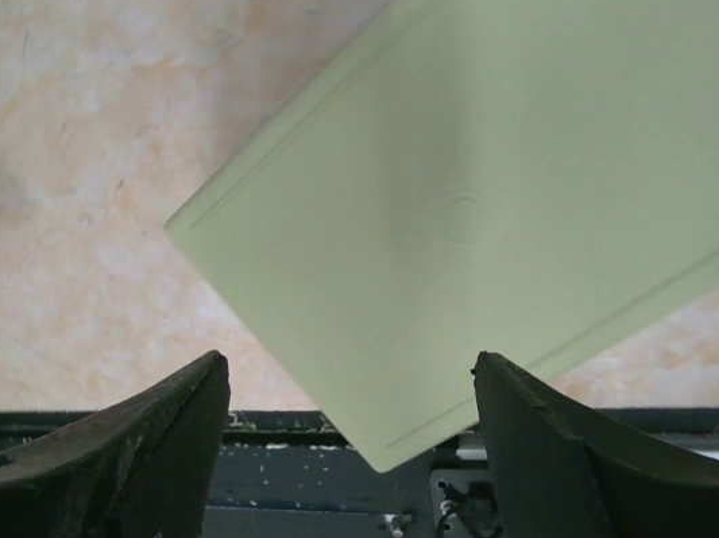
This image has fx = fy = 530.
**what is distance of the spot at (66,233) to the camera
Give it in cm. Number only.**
40.2

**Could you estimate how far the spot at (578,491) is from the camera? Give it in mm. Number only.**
78

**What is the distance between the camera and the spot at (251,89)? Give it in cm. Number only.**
33.7

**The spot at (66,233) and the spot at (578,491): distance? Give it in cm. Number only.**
41.6

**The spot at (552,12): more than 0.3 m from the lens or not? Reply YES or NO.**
NO.

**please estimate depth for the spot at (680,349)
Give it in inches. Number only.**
13.0

